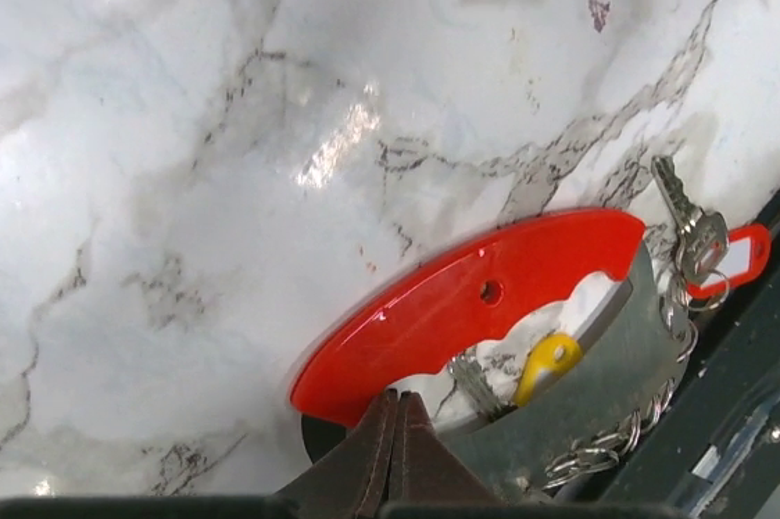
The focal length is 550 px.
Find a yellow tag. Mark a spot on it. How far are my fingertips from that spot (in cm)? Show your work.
Where the fingertips would meet: pixel (399, 404), depth ≈ 14.9 cm
Yellow tag: pixel (555, 353), depth ≈ 17.7 cm
Forward = object depth - fingertip depth = 17.7 - 14.9 = 2.8 cm
Right of the fingertips ≈ 4.9 cm
Down from the fingertips ≈ -1.3 cm
Distance = √(forward² + right² + down²) = √(2.8² + 4.9² + (-1.3)²) = 5.8 cm
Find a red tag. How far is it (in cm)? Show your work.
Location: (747, 253)
Edges: (711, 296), (764, 228)
Apparent span = √((764 - 711)² + (296 - 228)²) = 86 px
Physical span ≈ 3.4 cm
Depth = focal length · physical span / apparent span = 550 · 3.4 / 86 = 21.7 cm
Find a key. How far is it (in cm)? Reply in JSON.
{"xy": [701, 228], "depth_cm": 19.2}
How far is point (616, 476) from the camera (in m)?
0.226
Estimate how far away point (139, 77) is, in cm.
10.1
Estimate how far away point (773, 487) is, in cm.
29.2
